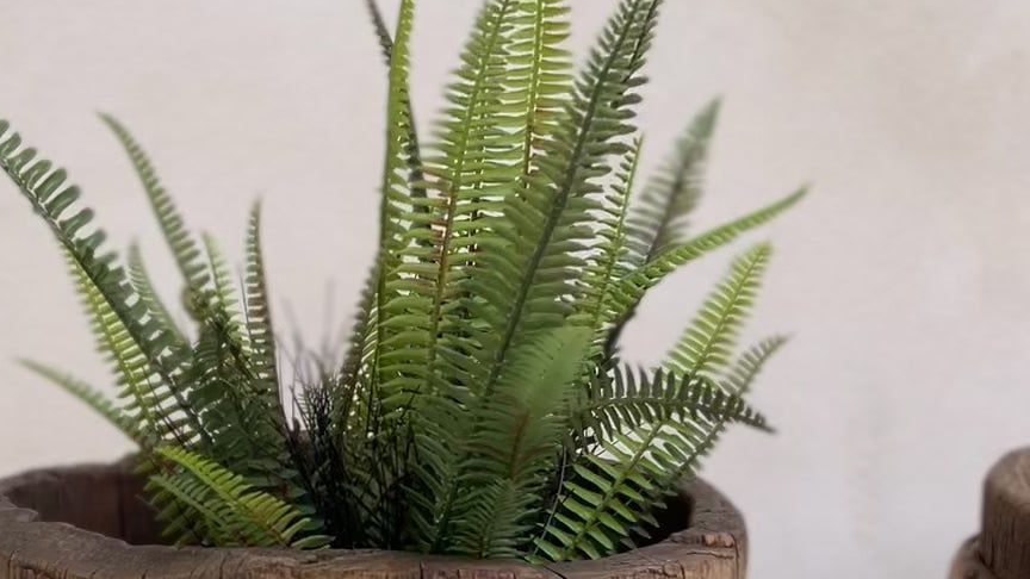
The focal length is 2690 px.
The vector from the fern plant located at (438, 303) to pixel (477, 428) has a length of two inches.
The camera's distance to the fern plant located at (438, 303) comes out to thirty-six inches.
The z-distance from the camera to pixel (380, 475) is thirty-eight inches.
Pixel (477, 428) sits thirty-six inches from the camera.
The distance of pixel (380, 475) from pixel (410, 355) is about two inches.
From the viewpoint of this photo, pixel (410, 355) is thirty-seven inches away.
